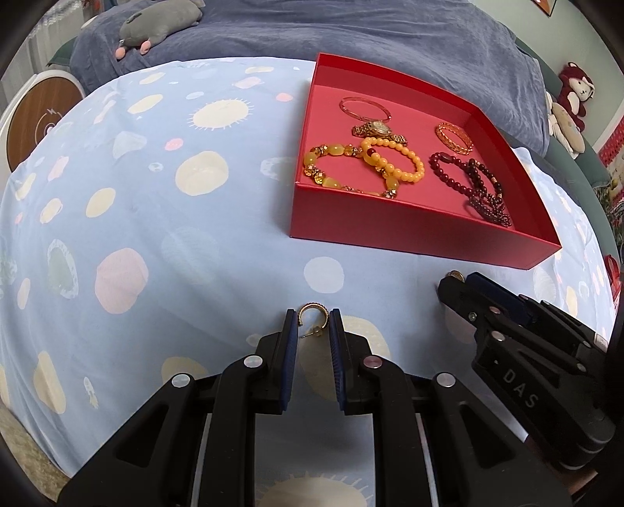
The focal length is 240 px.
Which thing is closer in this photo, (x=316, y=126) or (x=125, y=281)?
(x=125, y=281)

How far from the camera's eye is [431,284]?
0.491 ft

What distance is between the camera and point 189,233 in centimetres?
14.1

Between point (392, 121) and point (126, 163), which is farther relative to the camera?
point (392, 121)

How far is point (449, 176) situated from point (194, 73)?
1.279 ft

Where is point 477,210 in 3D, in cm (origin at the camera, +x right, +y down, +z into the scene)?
(15.9, -4.1, 18.9)

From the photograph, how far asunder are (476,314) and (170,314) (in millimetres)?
171

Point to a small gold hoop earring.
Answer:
[312,313]

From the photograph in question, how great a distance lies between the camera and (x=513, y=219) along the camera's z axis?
196mm

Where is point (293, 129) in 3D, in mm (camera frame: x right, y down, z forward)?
(-18, -116, 204)

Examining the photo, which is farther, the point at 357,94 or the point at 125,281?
the point at 357,94

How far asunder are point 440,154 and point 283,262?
0.204 meters

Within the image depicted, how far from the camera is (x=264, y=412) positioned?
0.216ft

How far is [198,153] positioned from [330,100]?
0.165m

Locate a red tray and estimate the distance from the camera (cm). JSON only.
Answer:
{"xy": [410, 230], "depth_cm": 13.3}

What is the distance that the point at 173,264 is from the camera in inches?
5.13

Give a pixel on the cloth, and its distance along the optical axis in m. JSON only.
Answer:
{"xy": [156, 218], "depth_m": 0.142}

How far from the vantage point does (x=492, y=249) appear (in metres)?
0.144

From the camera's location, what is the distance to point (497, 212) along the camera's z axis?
7.37 inches

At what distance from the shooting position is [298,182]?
107 millimetres
